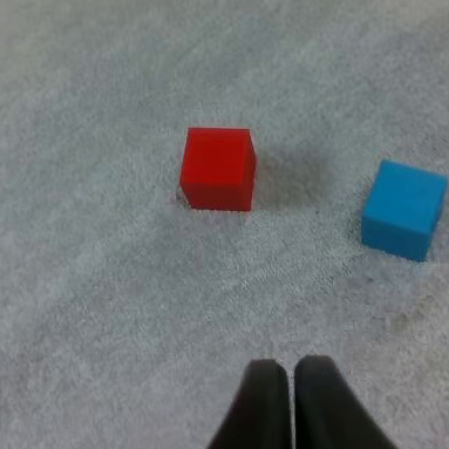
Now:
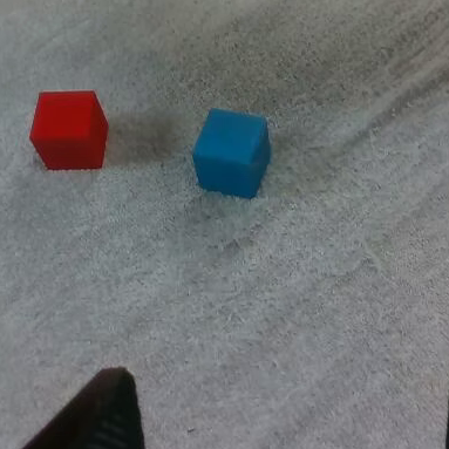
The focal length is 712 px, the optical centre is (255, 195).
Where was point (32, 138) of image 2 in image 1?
[181, 180]
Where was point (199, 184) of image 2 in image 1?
[362, 241]
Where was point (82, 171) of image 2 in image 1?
[229, 213]
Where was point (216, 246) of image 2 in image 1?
[381, 318]
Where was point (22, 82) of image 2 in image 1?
[162, 100]
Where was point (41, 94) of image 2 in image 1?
[191, 129]
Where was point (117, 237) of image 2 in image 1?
[270, 296]
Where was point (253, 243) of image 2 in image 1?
[424, 317]
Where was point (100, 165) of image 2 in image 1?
[248, 208]
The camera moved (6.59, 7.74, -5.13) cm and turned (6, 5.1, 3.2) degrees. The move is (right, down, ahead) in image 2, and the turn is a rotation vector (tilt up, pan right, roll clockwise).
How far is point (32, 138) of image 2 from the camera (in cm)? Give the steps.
Same point in image 1: (181, 180)
Lens distortion: small
Corrected for the turn = (181, 180) rotated by (-6, -5.1, -3.2) degrees = (117, 261)
Shift in y = 261 - 138 = 123 px
Pixels from centre = 261 - 195 = 66 px
Depth = (focal length · move down - pixels from centre · move ahead) / shift = (712 · 7.74 - 66 · (-5.13)) / 123 = (5510.88 - (-338.58)) / 123 = 5849.46 / 123 = 47.6 cm
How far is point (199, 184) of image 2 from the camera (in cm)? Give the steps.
Same point in image 1: (362, 241)
Lens distortion: small
Corrected for the turn = (362, 241) rotated by (-6, -5.1, -3.2) degrees = (303, 312)
Shift in y = 312 - 184 = 128 px
Pixels from centre = 312 - 195 = 117 px
Depth = (focal length · move down - pixels from centre · move ahead) / shift = (712 · 7.74 - 117 · (-5.13)) / 128 = (5510.88 - (-600.21)) / 128 = 6111.09 / 128 = 47.7 cm
